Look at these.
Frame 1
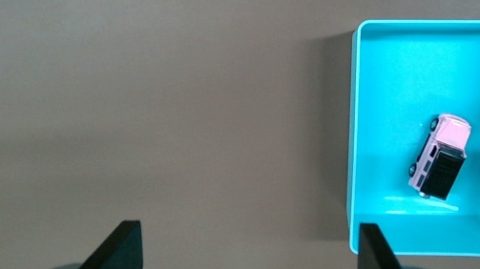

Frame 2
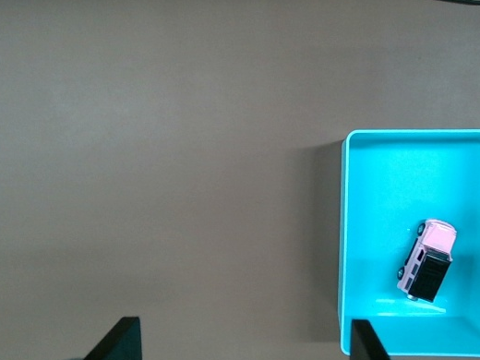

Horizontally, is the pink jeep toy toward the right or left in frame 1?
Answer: Right.
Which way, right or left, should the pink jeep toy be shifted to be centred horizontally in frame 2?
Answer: Left.
